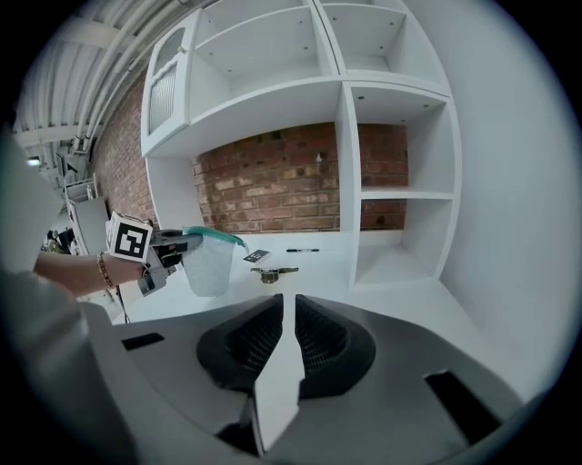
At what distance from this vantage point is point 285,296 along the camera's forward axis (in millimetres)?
350

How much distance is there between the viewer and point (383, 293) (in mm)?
302

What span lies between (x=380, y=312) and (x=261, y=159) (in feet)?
2.268

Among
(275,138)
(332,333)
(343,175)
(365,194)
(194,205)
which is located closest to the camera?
(332,333)

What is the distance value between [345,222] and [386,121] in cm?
39.0

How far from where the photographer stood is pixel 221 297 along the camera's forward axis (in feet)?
1.170

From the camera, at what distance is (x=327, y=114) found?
1.177 ft

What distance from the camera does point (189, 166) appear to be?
0.567 m

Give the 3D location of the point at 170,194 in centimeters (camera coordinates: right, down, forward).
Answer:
(-52.8, -15.0, 47.8)

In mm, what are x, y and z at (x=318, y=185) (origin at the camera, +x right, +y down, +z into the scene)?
(119, -187, 571)

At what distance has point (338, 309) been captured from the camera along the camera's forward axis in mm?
82

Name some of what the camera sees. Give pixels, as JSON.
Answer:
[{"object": "pouch", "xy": [210, 262]}]

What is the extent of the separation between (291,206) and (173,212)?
539 millimetres

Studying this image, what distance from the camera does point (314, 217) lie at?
0.623 metres

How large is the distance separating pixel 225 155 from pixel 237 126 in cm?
26.5

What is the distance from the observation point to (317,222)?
62.7 centimetres

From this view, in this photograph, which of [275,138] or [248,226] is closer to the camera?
[275,138]

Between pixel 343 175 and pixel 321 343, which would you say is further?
pixel 343 175
